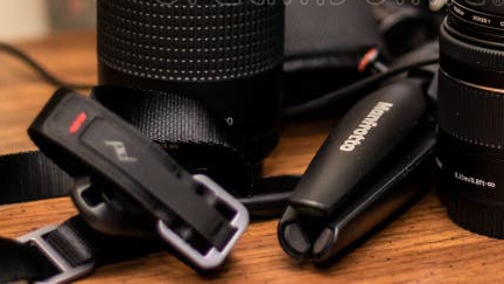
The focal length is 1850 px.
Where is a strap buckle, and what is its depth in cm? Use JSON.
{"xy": [137, 181], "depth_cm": 64.1}
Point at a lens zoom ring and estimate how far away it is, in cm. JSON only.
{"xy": [191, 25], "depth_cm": 69.7}
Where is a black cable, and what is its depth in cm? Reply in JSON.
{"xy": [12, 53], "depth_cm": 86.4}
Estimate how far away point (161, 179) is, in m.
0.65
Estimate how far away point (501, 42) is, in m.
0.68
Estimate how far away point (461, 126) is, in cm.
69.1
